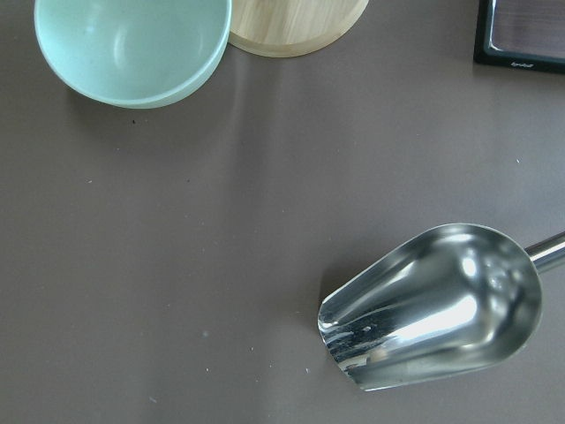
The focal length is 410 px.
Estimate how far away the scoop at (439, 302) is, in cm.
27.3
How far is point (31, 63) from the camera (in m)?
0.334
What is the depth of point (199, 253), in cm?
31.7
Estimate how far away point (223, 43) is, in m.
0.282
